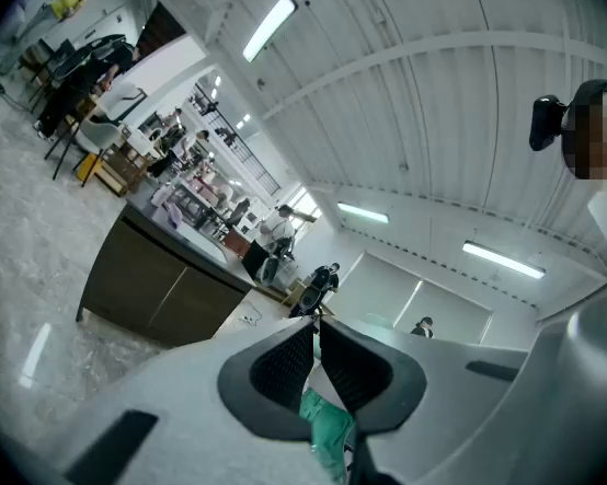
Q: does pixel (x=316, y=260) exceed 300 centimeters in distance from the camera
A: yep
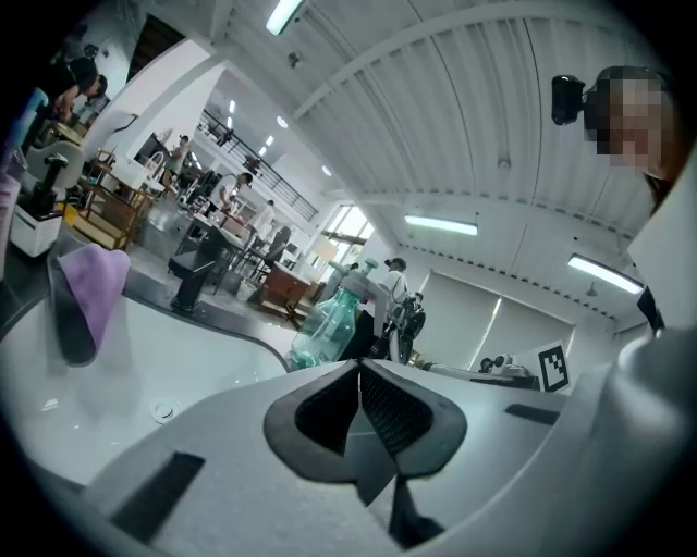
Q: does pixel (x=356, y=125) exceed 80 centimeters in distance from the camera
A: yep
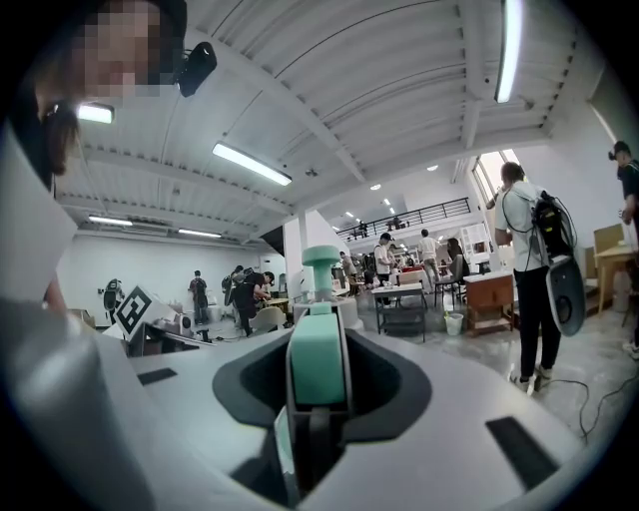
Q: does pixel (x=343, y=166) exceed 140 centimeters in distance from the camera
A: yep
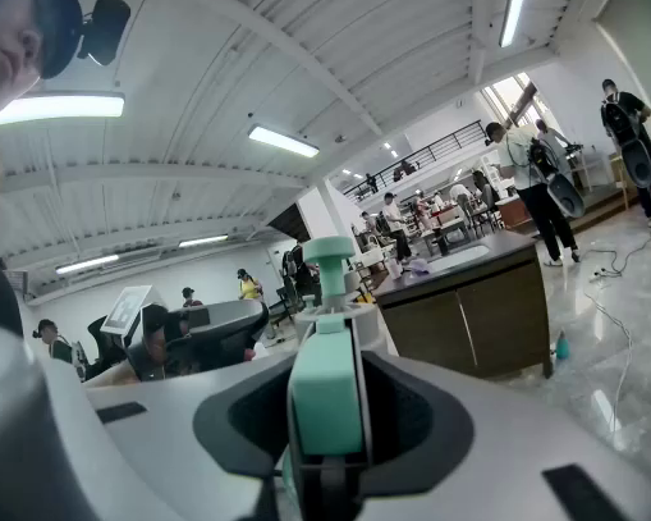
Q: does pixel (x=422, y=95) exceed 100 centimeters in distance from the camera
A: yep
